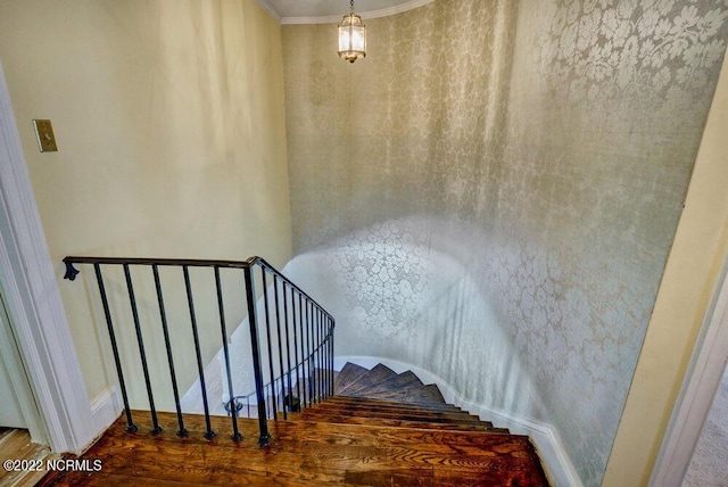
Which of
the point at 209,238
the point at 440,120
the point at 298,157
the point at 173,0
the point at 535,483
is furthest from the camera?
the point at 298,157

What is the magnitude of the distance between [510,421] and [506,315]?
0.70 m

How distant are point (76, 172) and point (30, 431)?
3.83 ft

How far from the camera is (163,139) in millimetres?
2039

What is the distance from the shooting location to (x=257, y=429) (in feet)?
5.78

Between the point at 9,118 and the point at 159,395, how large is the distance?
1.68m

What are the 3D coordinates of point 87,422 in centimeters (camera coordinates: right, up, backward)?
(-126, -82, -157)

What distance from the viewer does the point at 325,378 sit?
4.31m

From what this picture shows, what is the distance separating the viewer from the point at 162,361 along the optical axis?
85.1 inches

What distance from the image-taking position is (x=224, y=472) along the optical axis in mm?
1479

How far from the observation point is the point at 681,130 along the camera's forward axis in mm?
1003

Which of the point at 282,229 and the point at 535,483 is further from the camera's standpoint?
the point at 282,229

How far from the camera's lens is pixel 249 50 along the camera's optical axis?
312 centimetres

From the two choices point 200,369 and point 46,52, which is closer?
point 46,52

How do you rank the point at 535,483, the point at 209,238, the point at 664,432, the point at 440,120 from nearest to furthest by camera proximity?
1. the point at 664,432
2. the point at 535,483
3. the point at 209,238
4. the point at 440,120

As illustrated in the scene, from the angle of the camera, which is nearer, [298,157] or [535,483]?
[535,483]

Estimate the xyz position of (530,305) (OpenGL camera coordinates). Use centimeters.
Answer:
(98, -36, -202)

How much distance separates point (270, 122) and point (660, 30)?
10.8ft

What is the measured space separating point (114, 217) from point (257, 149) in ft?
6.28

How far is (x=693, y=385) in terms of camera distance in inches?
44.4

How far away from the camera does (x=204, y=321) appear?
8.52ft

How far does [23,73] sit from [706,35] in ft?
7.14

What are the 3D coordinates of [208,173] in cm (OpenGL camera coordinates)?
(-116, 52, -258)
